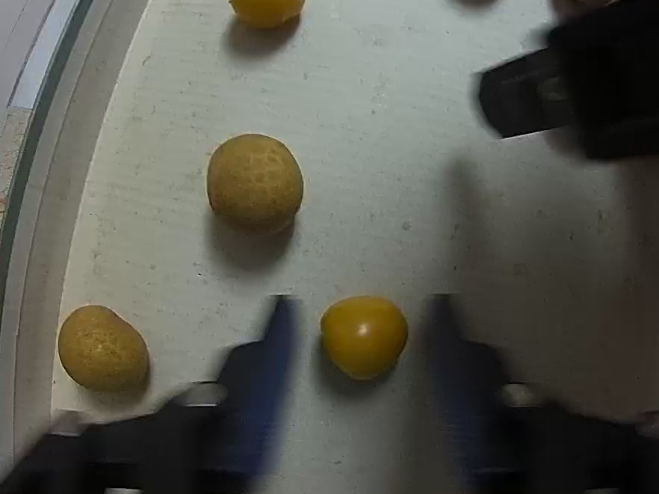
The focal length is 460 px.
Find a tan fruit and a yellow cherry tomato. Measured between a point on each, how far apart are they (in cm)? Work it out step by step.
Tan fruit: at (252, 179), depth ≈ 11.2 cm
Yellow cherry tomato: at (364, 331), depth ≈ 10.8 cm
Difference in the image plane ≈ 4.6 cm
Depth difference = 11.2 − 10.8 = 0.4 cm
Total distance = √(difference in the image plane² + depth difference²) = √(4.6² + 0.4²) = 4.6 cm
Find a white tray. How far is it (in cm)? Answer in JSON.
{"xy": [589, 270], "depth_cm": 13.3}
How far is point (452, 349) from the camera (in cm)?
9.2
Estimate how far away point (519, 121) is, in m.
0.114
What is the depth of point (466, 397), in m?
0.077
